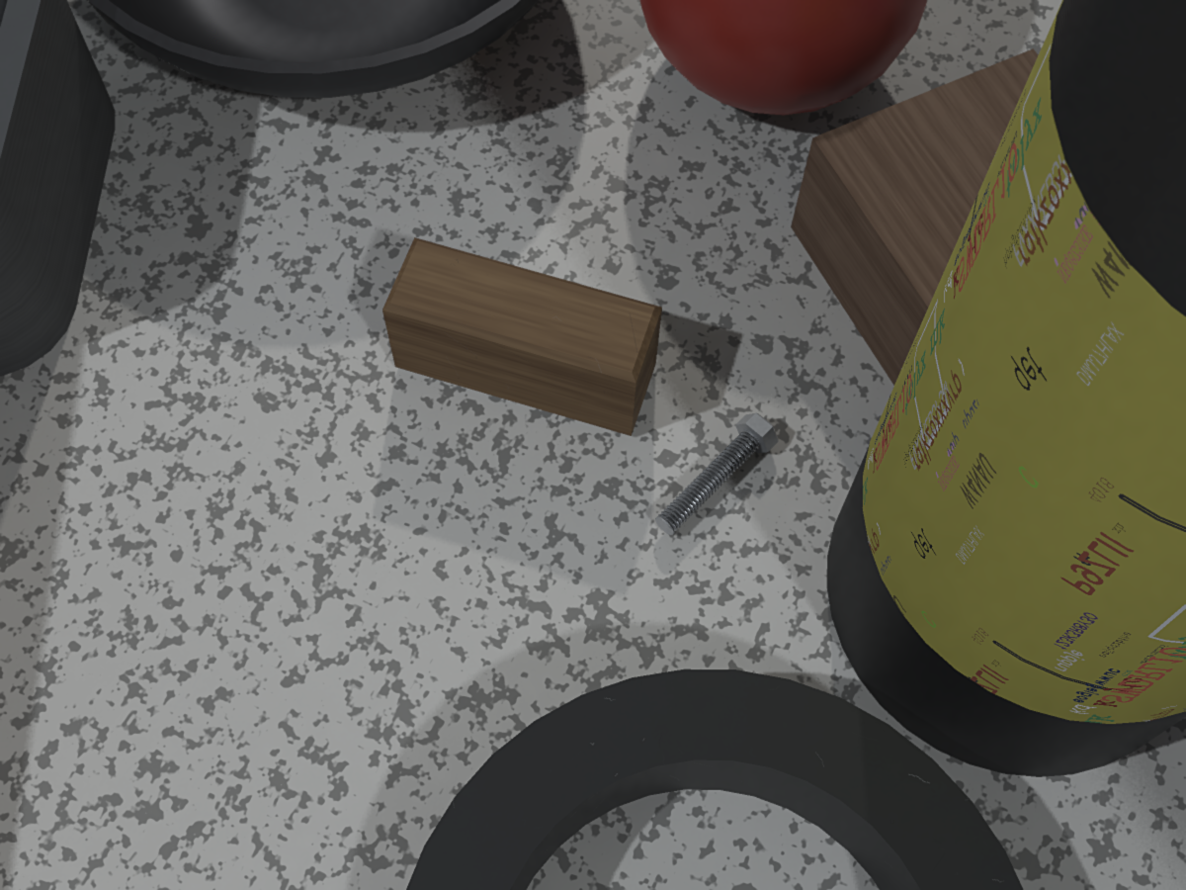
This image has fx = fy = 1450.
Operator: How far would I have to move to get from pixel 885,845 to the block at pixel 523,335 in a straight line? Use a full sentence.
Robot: In the real scene, pixel 885,845 and the block at pixel 523,335 are separated by 116 mm, point to point.
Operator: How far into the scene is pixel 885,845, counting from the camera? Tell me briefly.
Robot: Pixel 885,845 is at a depth of 248 mm.
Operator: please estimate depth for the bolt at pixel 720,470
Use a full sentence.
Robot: Seen from the camera, the bolt at pixel 720,470 lies at a depth of 295 mm.
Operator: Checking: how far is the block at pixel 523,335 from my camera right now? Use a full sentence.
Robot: The range from the camera to the block at pixel 523,335 is 284 mm.
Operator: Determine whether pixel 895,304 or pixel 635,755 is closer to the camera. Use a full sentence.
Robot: Of pixel 895,304 and pixel 635,755, nearest the camera position is pixel 635,755.
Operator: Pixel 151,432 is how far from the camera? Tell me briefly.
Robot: Pixel 151,432 appears at a camera distance of 303 mm.
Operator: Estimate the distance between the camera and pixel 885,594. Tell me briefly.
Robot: Pixel 885,594 lies at roughly 251 mm from the camera.
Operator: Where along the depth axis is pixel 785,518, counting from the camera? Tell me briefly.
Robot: The range from the camera to pixel 785,518 is 297 mm.
